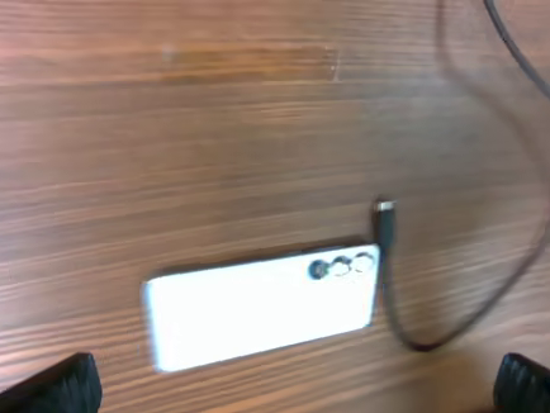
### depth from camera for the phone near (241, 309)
The camera sees the phone near (241, 309) at a depth of 26 cm.

